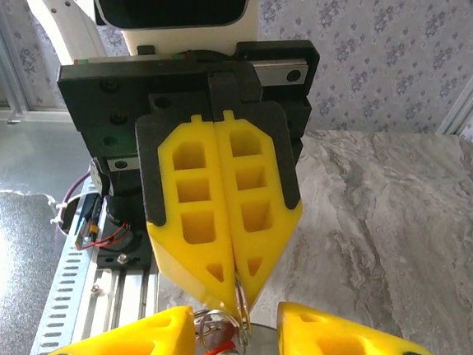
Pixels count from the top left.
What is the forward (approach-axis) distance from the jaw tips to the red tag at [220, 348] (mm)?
10

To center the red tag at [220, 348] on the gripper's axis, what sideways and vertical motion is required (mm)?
left 5, down 25

